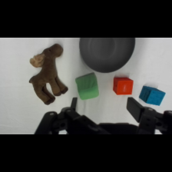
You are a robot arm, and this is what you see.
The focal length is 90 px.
**Checking: how far is the grey bowl at <107, 54> from my camera right now?
Options: 34.6 centimetres | 18.8 centimetres**
34.6 centimetres

**how far away is the point at <24, 74> from the camera in this shot
Options: 57.0 centimetres | 37.7 centimetres | 25.0 centimetres | 86.1 centimetres**
37.7 centimetres

**From this vantage point, how far off is the blue block at <152, 95>?
Options: 7.2 centimetres | 15.8 centimetres | 34.6 centimetres**
34.6 centimetres

